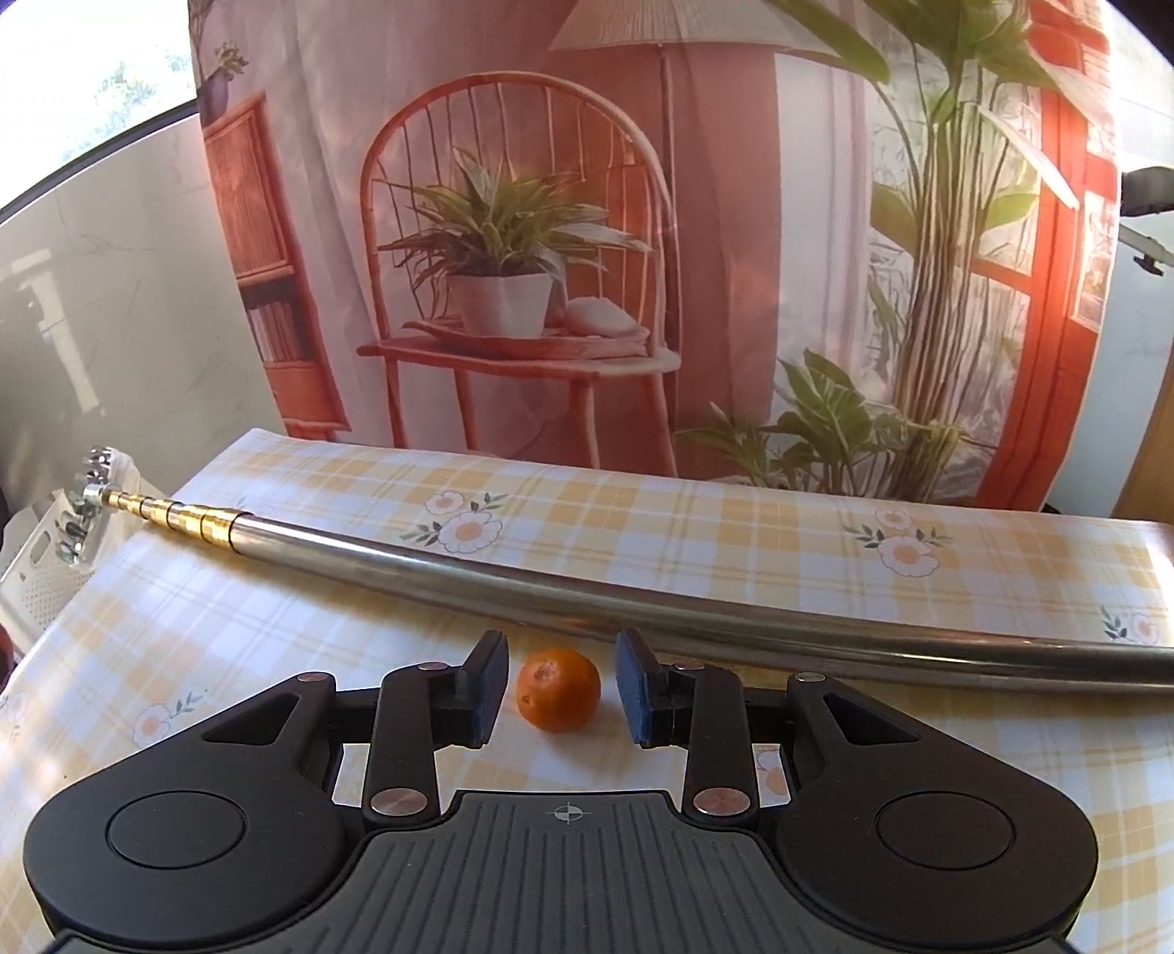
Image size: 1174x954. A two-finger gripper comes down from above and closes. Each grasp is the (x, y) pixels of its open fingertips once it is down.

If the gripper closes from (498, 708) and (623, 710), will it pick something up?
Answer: Yes

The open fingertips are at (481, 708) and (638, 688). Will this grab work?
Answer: Yes

